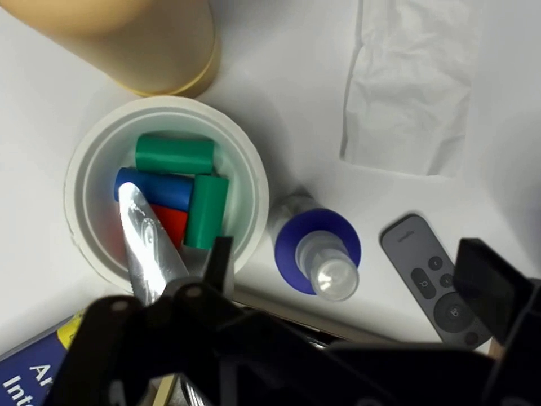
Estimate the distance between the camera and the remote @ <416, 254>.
about 0.379 m
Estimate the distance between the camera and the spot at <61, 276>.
about 0.372 m
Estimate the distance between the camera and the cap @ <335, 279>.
about 0.188 m
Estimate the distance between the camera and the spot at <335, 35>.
about 0.363 m
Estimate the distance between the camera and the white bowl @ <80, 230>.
about 0.311 m
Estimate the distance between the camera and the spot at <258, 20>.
about 0.359 m
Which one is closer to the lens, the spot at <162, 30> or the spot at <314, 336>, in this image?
the spot at <162, 30>
